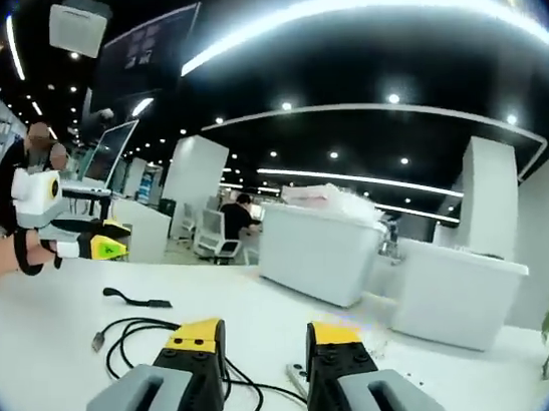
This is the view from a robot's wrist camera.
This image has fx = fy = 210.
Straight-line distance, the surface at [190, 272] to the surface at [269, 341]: 0.4 m.
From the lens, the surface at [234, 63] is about 2.6 m away.
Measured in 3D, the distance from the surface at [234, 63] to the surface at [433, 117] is 3.0 m.
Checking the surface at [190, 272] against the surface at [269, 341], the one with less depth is the surface at [269, 341].
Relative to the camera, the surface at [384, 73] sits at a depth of 2.0 m.
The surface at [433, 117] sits 2.3 m from the camera.
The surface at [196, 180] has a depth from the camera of 4.8 m.
